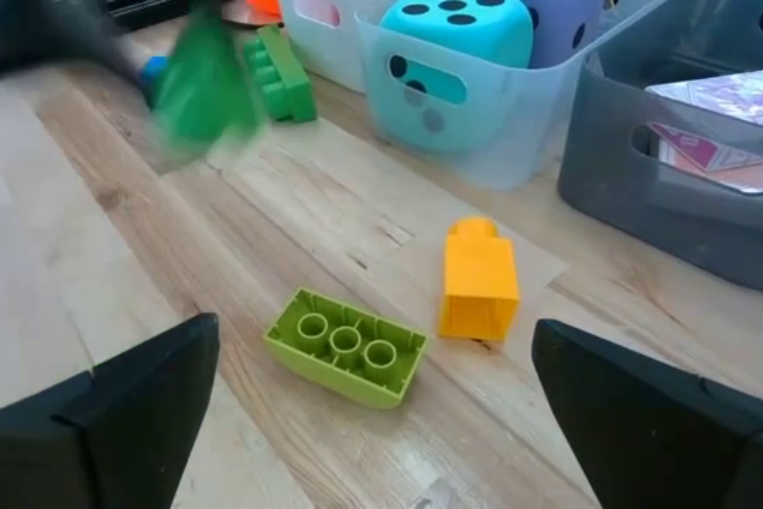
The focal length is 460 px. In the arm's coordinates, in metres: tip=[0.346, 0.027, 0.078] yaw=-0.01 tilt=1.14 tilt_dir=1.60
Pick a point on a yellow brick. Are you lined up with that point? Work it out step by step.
Yellow brick: at (478, 280)
Where the gripper would land, going straight down: (387, 479)
Offset right in the image ≈ 0.045 m
Offset up in the image ≈ 0.071 m
Image right, in the arm's axes = (cos(yaw), sin(yaw)) = (cos(-0.01), sin(-0.01)) = (1.000, -0.010)
Image up, in the arm's axes = (-sin(yaw), cos(yaw)) = (0.010, 1.000)
Move = offset right × image right + offset up × image up = 0.045 × (1.000, -0.010) + 0.071 × (0.010, 1.000) = (0.046, 0.071) m
Target = tip + move = (0.346, 0.027) + (0.046, 0.071) = (0.392, 0.098) m
Length of the move = √(0.046² + 0.071²) = 0.085 m
Lined up (within 0.02 m)? 0.085 ≥ 0.02, so no
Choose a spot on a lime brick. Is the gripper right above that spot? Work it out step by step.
Lime brick: at (346, 344)
Where the gripper would land, going straight down: (387, 479)
Offset right in the image ≈ -0.014 m
Offset up in the image ≈ 0.051 m
Image right, in the arm's axes = (cos(yaw), sin(yaw)) = (cos(-0.01), sin(-0.01)) = (1.000, -0.010)
Image up, in the arm's axes = (-sin(yaw), cos(yaw)) = (0.010, 1.000)
Move = offset right × image right + offset up × image up = -0.014 × (1.000, -0.010) + 0.051 × (0.010, 1.000) = (-0.013, 0.051) m
Target = tip + move = (0.346, 0.027) + (-0.013, 0.051) = (0.333, 0.078) m
Length of the move = √((-0.013)² + 0.051²) = 0.053 m
Lined up (within 0.02 m)? 0.053 ≥ 0.02, so no
